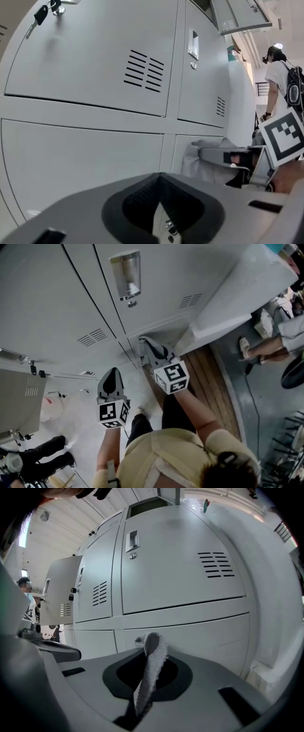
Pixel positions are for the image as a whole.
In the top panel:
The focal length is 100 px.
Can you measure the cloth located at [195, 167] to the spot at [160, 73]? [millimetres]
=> It comes to 210 millimetres.
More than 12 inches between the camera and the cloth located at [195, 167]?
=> no
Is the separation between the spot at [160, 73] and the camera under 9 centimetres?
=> no
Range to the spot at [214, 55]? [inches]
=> Somewhere near 10.8 inches.
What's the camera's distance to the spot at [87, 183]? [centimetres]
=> Close to 11.7 centimetres.
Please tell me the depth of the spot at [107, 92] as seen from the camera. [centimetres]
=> It's 13.0 centimetres away.
